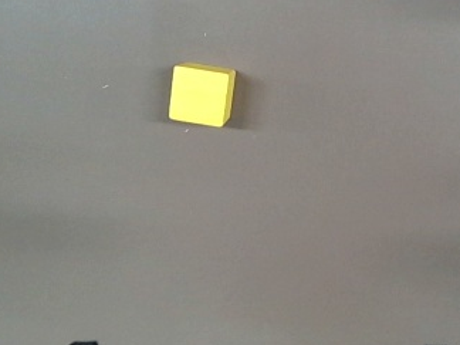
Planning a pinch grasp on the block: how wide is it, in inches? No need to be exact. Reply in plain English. Looks like 2 inches.
